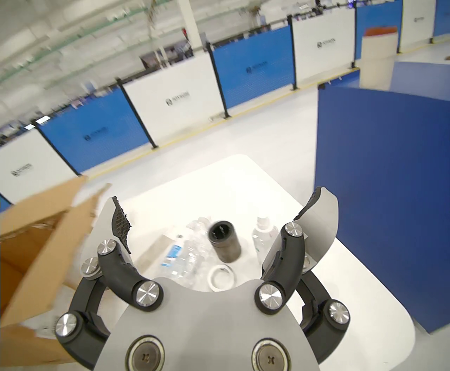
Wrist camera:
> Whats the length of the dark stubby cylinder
About 81 mm
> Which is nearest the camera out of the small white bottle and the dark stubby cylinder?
The small white bottle
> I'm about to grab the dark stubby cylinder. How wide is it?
About 45 mm
